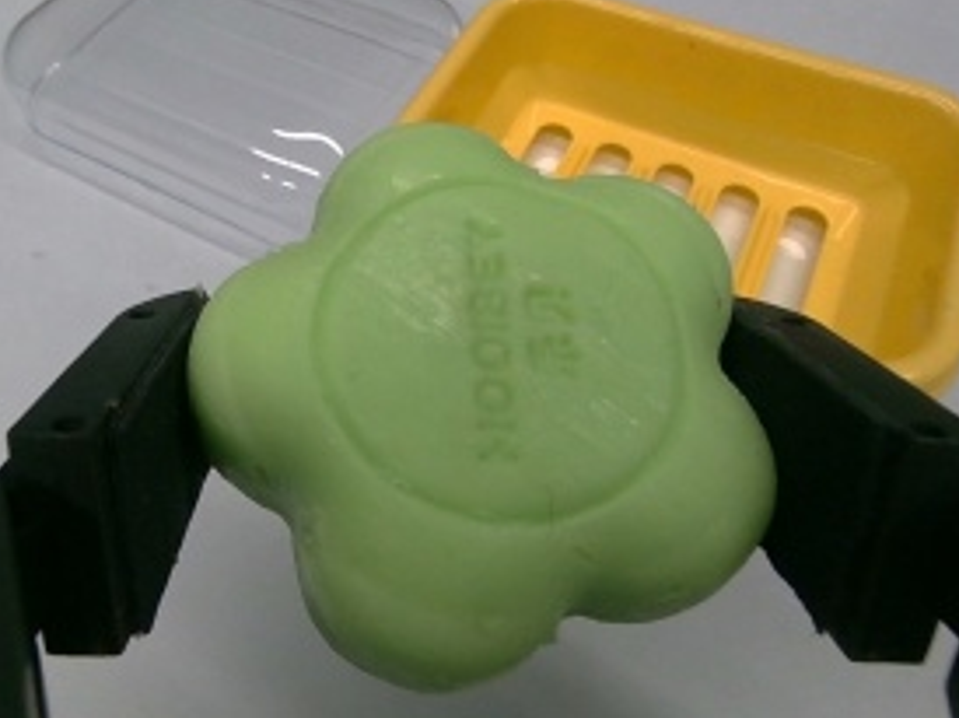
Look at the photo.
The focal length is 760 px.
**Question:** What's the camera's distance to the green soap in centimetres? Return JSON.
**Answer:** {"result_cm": 7.0}

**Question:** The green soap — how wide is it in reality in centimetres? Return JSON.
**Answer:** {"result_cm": 5.7}

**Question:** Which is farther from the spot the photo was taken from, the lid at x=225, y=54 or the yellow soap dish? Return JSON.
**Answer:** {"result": "lid"}

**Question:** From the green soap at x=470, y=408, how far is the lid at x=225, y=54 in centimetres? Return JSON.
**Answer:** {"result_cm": 21.9}

